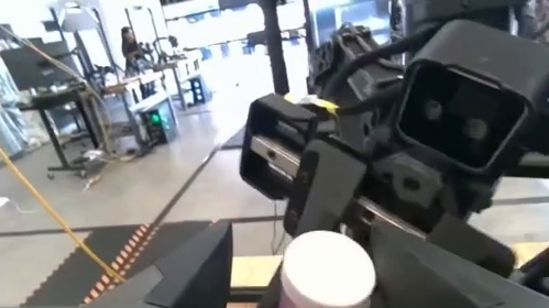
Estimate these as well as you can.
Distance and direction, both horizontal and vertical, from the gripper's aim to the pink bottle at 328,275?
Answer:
6 millimeters right and 2 millimeters down to line up with the pink bottle at 328,275.
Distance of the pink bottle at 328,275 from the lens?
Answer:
It's about 97 millimeters away.
